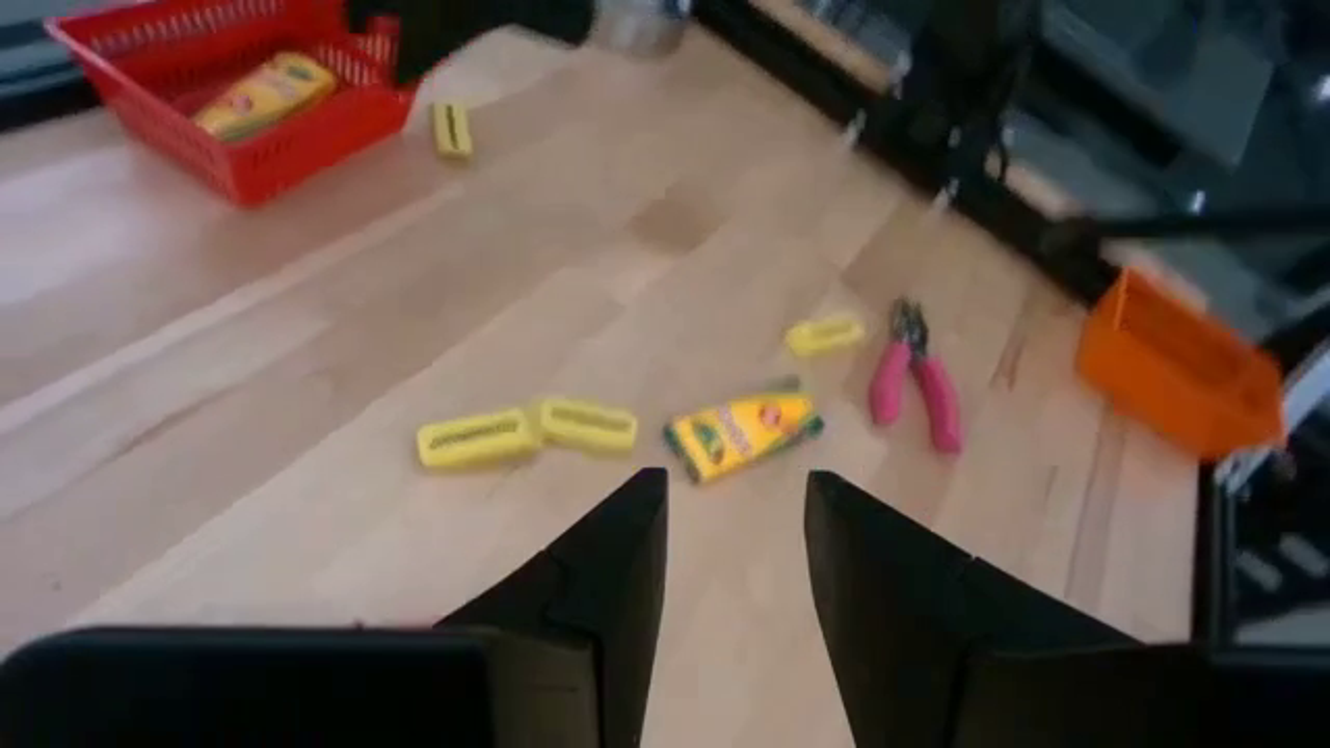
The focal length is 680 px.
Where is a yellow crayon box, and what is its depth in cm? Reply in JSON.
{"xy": [722, 437], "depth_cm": 38.9}
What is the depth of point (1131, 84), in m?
0.868
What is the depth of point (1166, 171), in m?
0.894
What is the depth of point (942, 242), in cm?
61.7
